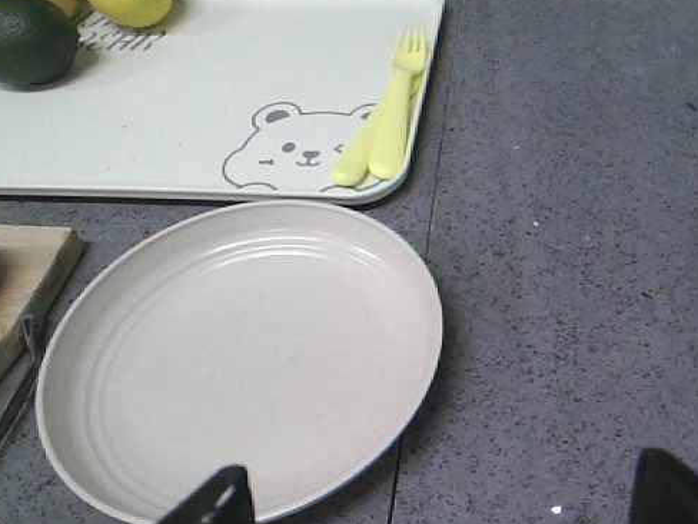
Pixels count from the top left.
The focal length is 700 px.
**are your jaws right of the plate @ x=265, y=337? Answer yes or no.**
yes

**Which horizontal direction does the cutting board @ x=30, y=261 take toward the plate @ x=265, y=337 in this image, right or left?**
right

**With a forward move of 40 centimetres, do the fingertips end up short of where they'd be level with the cutting board @ x=30, y=261? Answer yes or no.**
no

